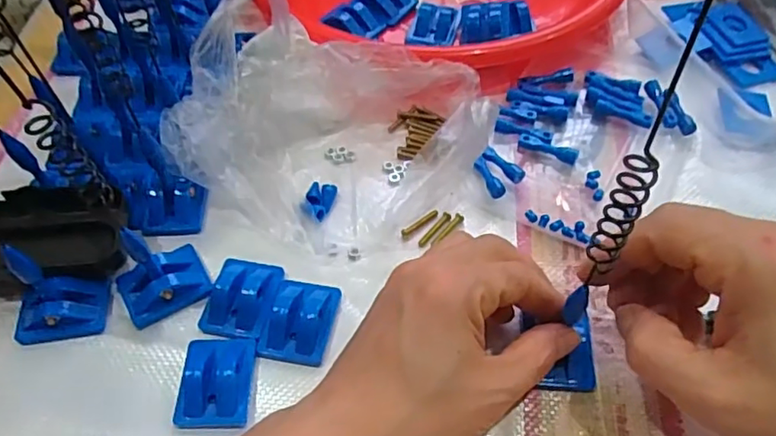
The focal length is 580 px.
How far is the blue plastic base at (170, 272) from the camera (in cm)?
29.7
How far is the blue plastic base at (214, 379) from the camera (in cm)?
28.4
